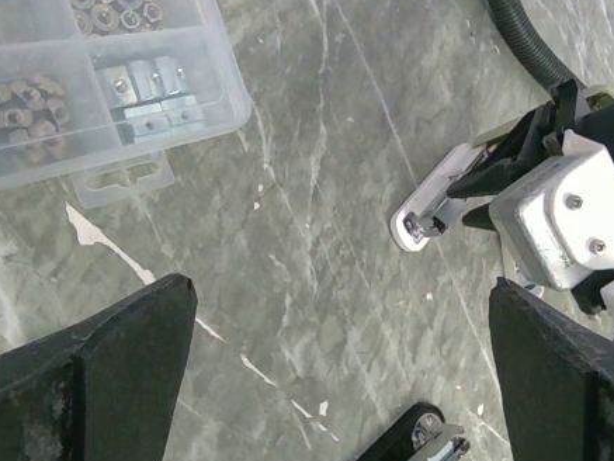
Q: Estimate how far from the lens the surface at (575,226) is. Tell me briefly.
A: Depth: 0.218 m.
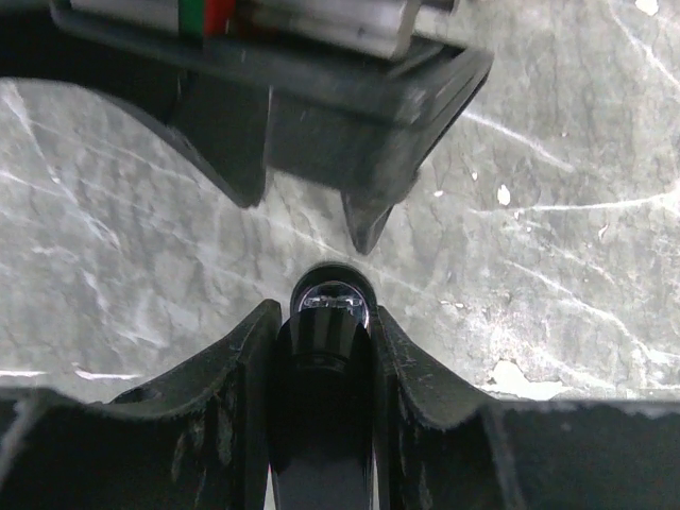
Q: Estimate how far from the lens the surface at (593,81) is. Tell me briefly.
A: Depth: 0.200 m.
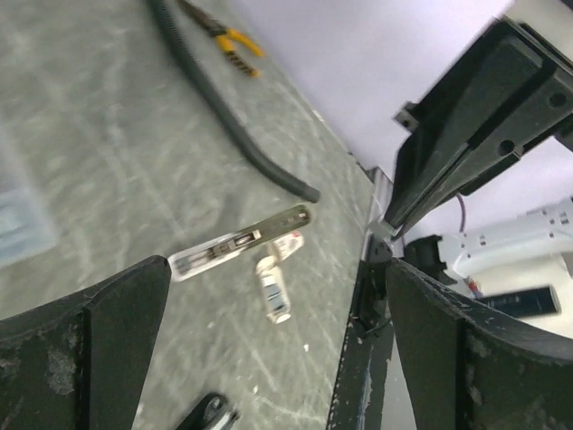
Q: Estimate how far from the lens the surface at (169,219) is. Tell me briefly.
A: Depth: 0.444 m.
